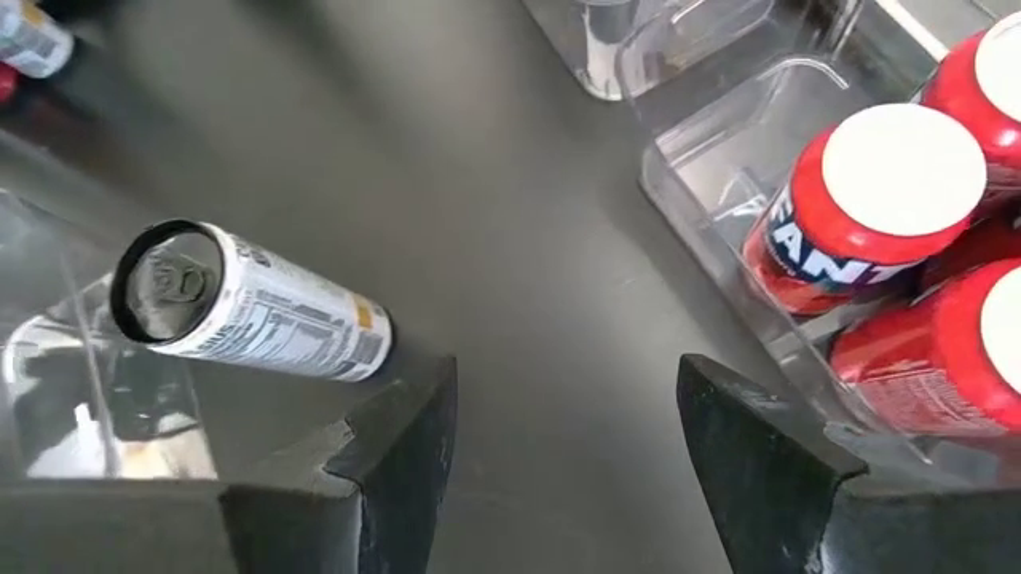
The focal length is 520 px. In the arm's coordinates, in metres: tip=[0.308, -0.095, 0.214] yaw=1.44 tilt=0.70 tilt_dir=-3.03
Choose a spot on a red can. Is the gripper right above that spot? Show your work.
Red can: pixel (927, 359)
Spot straight below the gripper: (607, 429)
Error right in the picture ≈ 0.127 m
Error up in the picture ≈ 0.019 m
Picture right, in the arm's axes = (cos(yaw), sin(yaw)) = (cos(1.44), sin(1.44)) = (0.130, 0.991)
Picture up, in the arm's axes = (-sin(yaw), cos(yaw)) = (-0.991, 0.130)
Move = error right × picture right + error up × picture up = 0.127 × (0.130, 0.991) + 0.019 × (-0.991, 0.130) = (-0.002, 0.128) m
Goal = tip + move = (0.308, -0.095) + (-0.002, 0.128) = (0.306, 0.033) m
Length of the move = √((-0.002)² + 0.128²) = 0.128 m
Lined up (within 0.02 m)? 0.128 ≥ 0.02, so no
